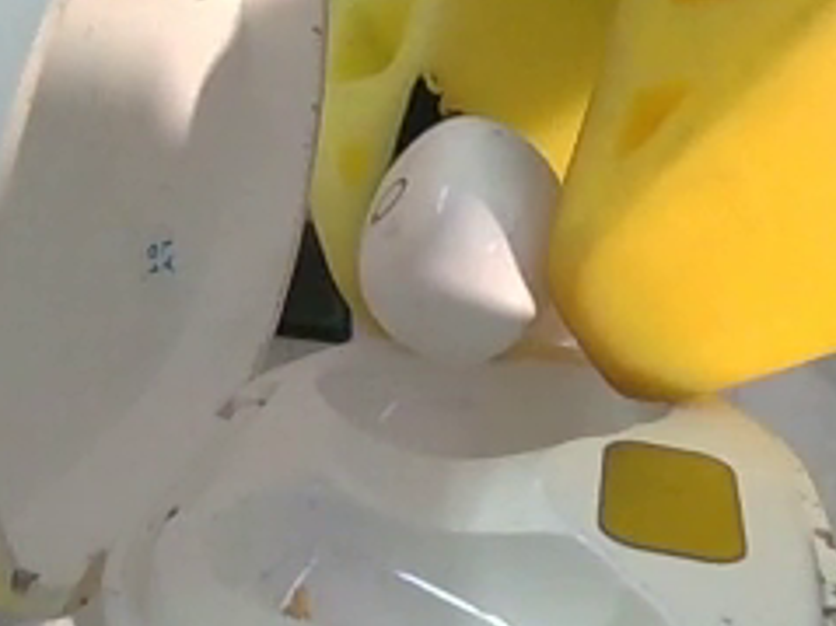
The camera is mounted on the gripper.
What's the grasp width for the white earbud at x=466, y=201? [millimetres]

13 millimetres

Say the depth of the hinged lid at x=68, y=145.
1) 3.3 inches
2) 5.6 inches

1

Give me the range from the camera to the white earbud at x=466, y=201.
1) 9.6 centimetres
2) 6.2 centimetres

1

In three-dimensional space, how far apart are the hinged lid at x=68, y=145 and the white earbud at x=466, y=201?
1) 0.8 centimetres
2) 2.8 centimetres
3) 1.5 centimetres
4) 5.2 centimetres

2

